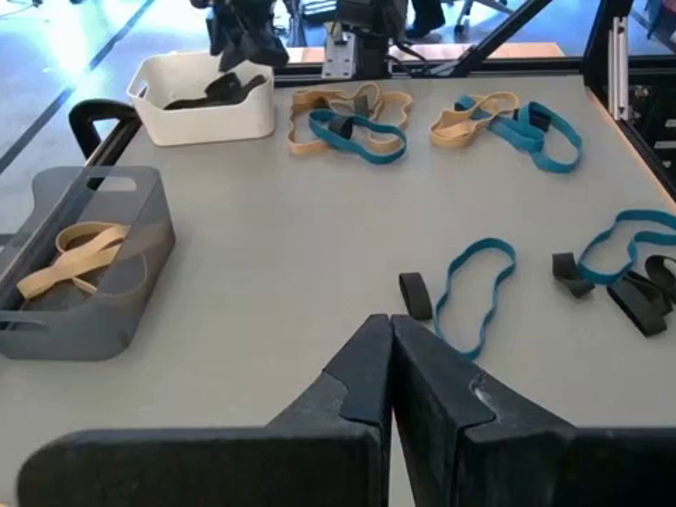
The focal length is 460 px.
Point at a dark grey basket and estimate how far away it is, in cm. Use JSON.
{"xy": [68, 326], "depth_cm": 36.4}
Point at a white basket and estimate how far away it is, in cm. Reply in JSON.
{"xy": [175, 75], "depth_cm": 71.6}
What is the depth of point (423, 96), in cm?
72.2
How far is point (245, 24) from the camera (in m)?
0.540
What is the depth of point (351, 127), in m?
0.640
